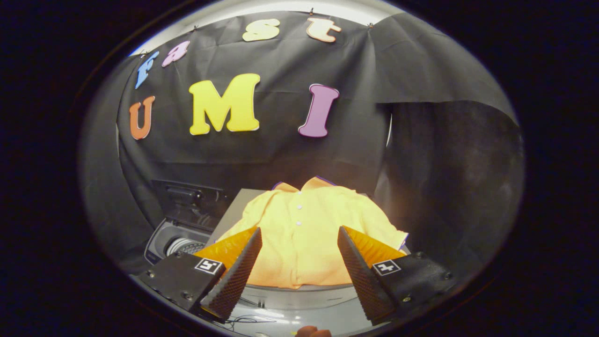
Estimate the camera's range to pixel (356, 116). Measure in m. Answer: I'd say 0.634m.
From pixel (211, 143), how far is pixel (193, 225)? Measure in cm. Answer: I get 44.0cm.
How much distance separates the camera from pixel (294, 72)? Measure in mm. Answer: Its depth is about 523mm.
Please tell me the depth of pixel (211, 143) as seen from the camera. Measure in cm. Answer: About 62.2cm from the camera.
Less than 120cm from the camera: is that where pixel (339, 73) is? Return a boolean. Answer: true
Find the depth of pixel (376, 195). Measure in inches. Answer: 28.4in from the camera.
